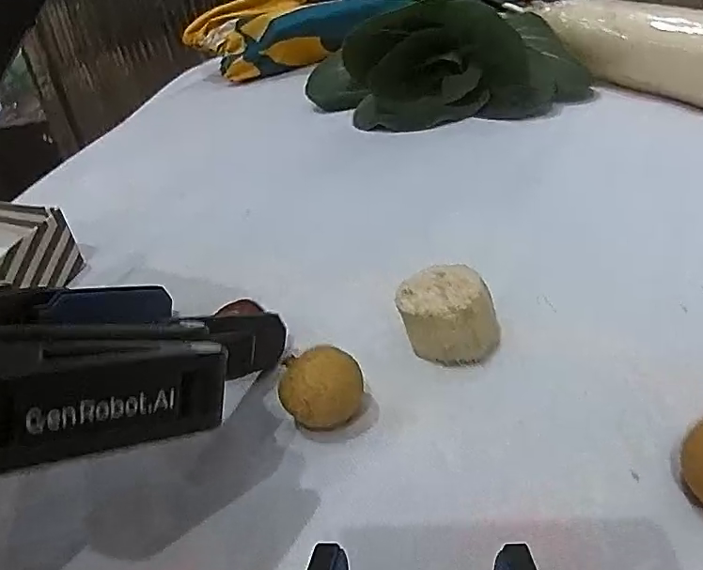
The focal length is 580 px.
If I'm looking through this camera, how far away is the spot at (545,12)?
Along the camera's viewing axis, the spot at (545,12) is 14.2 inches out.
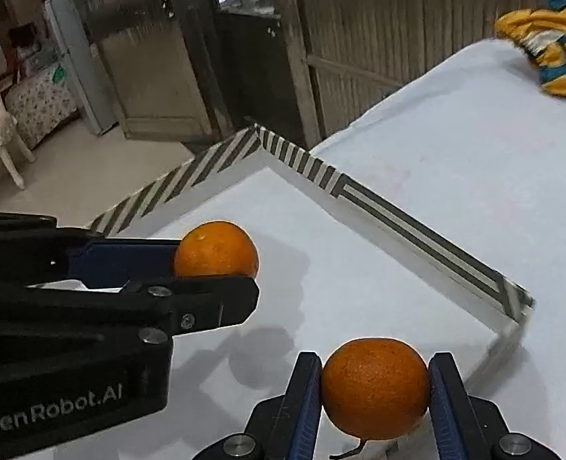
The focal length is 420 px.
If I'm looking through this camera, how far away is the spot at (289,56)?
Along the camera's viewing axis, the spot at (289,56) is 44.7 inches out.
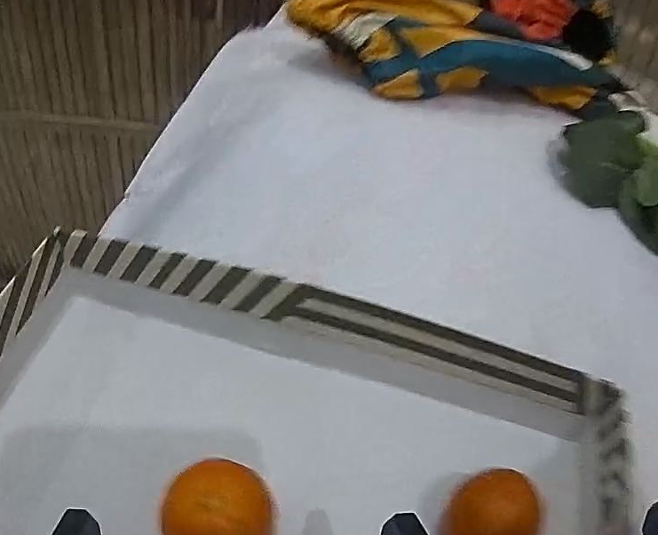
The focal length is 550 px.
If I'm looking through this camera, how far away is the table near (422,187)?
Along the camera's viewing axis, the table near (422,187) is 12.4 inches out.
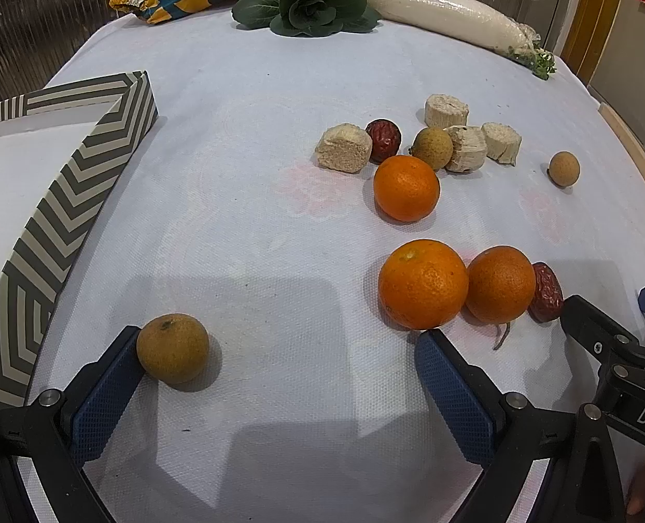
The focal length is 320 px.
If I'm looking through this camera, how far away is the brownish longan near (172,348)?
Along the camera's viewing axis, the brownish longan near (172,348) is 3.5 inches out.
